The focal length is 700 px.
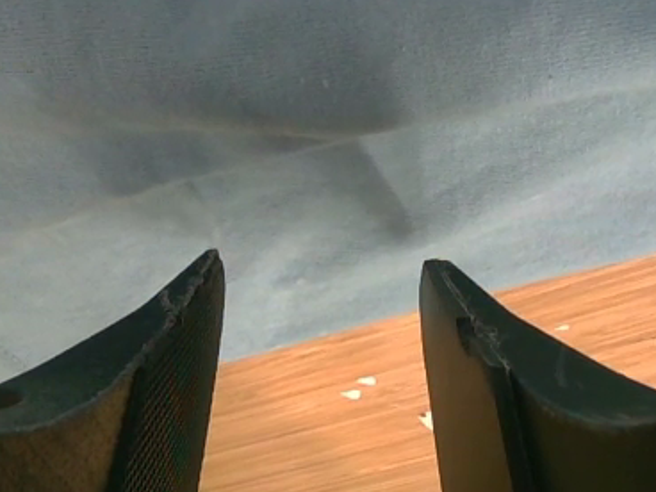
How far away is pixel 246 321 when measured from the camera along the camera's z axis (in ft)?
0.600

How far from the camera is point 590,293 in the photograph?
204mm

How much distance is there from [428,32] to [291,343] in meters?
0.111

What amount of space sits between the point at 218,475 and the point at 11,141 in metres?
0.208

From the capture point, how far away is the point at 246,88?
0.106 meters

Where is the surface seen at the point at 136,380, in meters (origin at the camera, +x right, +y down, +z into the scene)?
(-0.022, 0.016, 0.084)

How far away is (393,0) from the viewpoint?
0.343ft

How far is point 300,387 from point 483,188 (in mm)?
119

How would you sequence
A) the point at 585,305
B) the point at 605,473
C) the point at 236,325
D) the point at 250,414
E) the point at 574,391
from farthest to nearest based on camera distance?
the point at 250,414 > the point at 585,305 > the point at 236,325 > the point at 574,391 > the point at 605,473

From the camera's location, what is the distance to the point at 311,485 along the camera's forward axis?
1.033 feet

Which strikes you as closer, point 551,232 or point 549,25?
point 549,25

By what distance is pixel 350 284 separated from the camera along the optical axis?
0.173 meters

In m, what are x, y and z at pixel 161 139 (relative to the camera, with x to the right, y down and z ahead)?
(-0.029, -0.019, 0.123)

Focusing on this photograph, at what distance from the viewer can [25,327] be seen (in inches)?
6.97

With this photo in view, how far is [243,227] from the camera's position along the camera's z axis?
15.1 centimetres

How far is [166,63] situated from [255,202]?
1.86 inches

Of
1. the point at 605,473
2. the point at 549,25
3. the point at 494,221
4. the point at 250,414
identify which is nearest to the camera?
the point at 605,473

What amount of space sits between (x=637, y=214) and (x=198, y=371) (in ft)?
0.350

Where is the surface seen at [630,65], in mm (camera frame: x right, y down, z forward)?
(48, -29, 108)

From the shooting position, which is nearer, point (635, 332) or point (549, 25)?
point (549, 25)

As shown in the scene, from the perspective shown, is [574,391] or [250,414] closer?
[574,391]

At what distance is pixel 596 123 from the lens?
0.131 metres

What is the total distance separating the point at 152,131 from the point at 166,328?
36 mm
